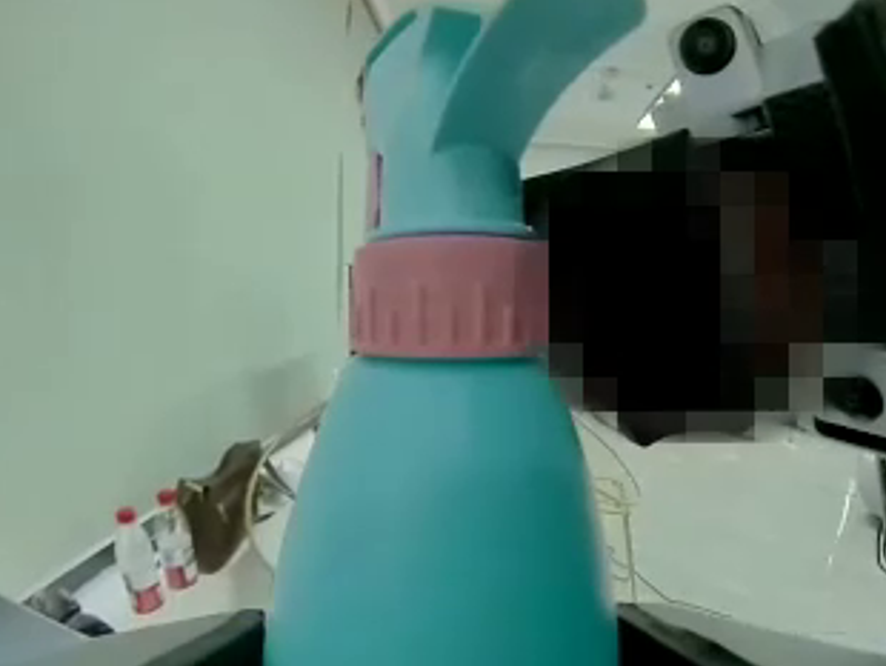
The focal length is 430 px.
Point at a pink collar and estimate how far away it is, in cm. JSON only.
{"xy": [447, 295], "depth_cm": 7.5}
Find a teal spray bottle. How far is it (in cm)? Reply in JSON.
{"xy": [441, 641], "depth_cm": 7.0}
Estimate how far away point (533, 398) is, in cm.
8.1
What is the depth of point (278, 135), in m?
1.253
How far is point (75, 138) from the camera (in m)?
0.552
